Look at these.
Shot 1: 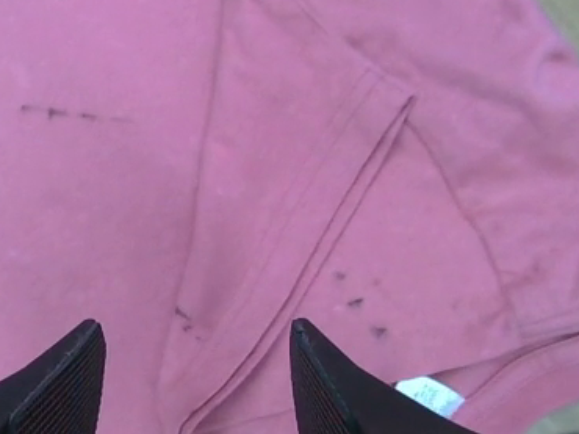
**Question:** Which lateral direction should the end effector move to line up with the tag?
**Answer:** right

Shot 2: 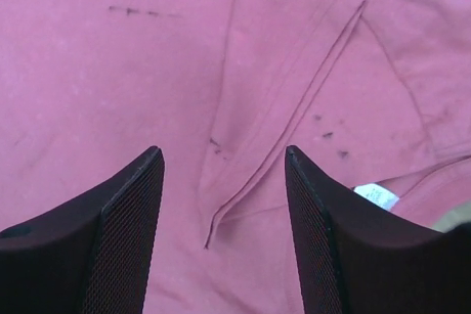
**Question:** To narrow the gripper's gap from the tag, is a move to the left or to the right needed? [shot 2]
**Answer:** right

